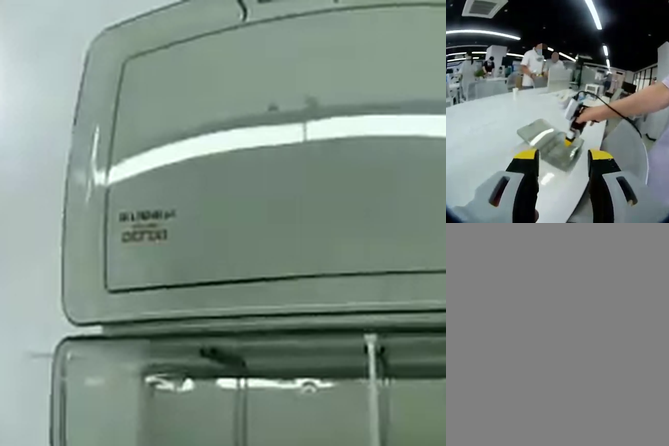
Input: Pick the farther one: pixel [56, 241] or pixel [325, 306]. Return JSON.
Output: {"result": "pixel [56, 241]"}
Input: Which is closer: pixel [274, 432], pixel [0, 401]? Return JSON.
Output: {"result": "pixel [274, 432]"}
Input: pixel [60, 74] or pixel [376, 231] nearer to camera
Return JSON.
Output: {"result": "pixel [376, 231]"}
